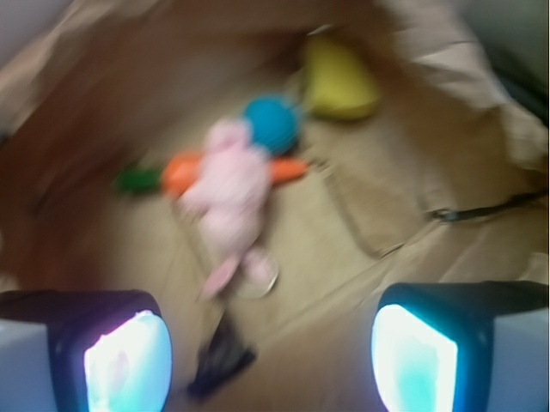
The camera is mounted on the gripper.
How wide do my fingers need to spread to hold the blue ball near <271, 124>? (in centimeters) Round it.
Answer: About 3 cm.
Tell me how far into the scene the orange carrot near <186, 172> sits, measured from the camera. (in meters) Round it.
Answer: 0.18 m or so.
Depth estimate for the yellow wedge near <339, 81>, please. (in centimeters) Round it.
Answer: 18 cm from the camera.
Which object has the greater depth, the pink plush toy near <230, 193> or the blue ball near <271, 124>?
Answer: The blue ball is the farther one.
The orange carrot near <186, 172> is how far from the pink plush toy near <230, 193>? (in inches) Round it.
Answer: Roughly 2 in in a straight line.
